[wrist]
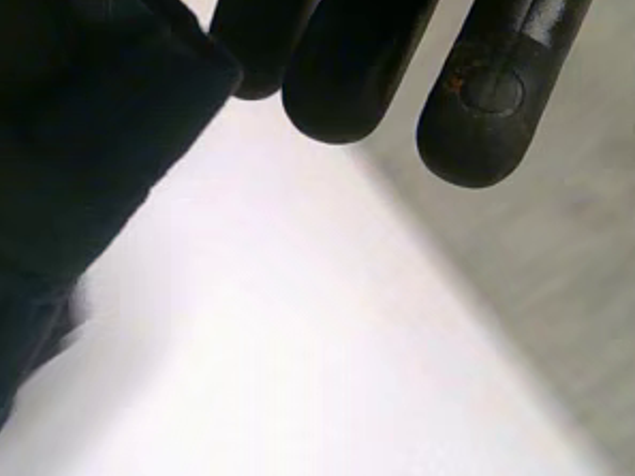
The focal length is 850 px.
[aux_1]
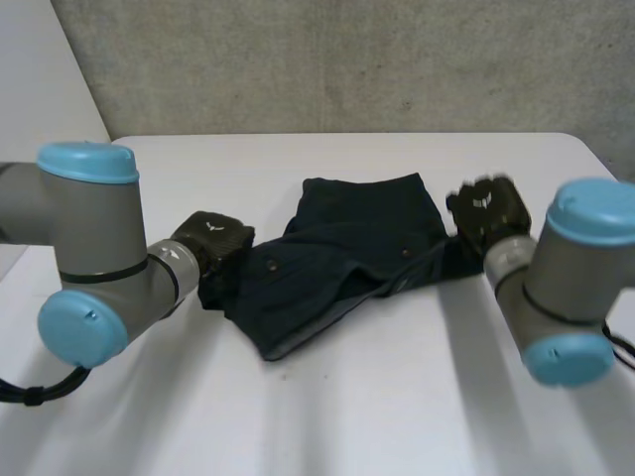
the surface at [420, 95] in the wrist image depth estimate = 624 millimeters
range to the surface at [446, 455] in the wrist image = 439 millimeters
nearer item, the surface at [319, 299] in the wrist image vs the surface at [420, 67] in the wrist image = the surface at [319, 299] in the wrist image
